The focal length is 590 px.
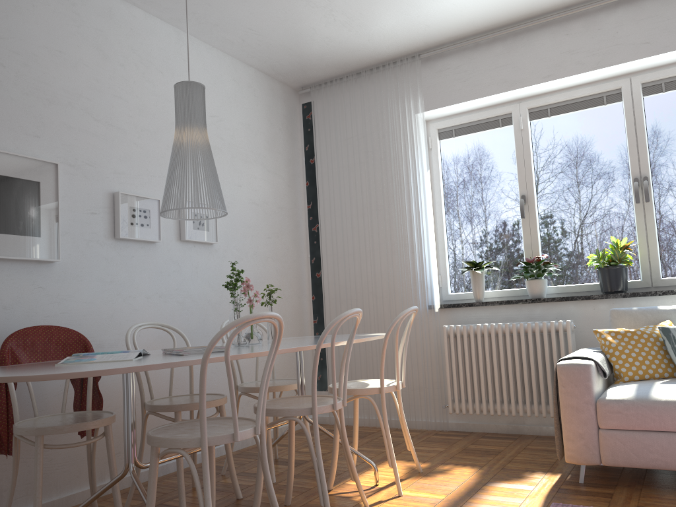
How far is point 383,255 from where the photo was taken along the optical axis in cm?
463

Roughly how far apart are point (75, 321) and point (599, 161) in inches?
140

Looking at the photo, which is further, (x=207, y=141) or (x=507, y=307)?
(x=507, y=307)

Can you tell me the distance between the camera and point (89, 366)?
6.34ft

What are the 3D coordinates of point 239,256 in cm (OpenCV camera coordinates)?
(-73, -5, 432)

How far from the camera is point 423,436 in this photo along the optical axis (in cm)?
421

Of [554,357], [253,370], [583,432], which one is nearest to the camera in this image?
[583,432]

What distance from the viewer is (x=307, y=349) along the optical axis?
250 centimetres

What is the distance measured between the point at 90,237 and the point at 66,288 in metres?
0.33

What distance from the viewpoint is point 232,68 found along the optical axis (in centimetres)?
446

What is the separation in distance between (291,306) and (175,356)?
264 cm

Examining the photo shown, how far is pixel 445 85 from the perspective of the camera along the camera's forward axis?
177 inches

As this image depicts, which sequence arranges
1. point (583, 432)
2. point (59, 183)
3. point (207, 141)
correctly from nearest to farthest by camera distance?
point (207, 141) → point (583, 432) → point (59, 183)

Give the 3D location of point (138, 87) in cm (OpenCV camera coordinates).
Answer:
(-125, -110, 365)

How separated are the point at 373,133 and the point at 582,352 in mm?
2391

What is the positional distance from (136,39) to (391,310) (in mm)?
2599

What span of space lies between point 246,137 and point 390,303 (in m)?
1.70

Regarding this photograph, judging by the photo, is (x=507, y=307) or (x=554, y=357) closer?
(x=554, y=357)

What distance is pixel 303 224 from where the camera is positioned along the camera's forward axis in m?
5.09

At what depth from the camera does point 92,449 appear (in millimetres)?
2724

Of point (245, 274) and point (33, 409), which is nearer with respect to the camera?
point (33, 409)

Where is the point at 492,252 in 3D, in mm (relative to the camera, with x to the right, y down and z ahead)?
(1194, -87, 4516)

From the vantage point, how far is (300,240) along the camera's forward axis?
5033 millimetres
